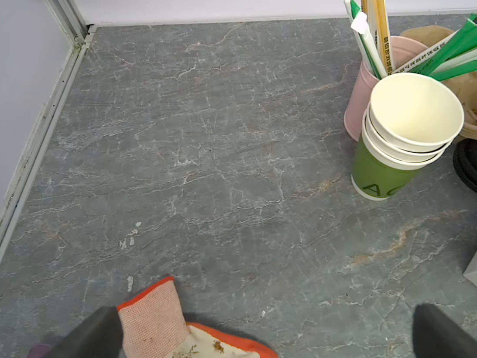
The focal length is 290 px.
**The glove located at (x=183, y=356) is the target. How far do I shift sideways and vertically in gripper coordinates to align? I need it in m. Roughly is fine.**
Shift 0.07m left and 0.21m down.

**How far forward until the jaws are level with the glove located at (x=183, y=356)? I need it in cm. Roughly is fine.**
The glove located at (x=183, y=356): 12cm.

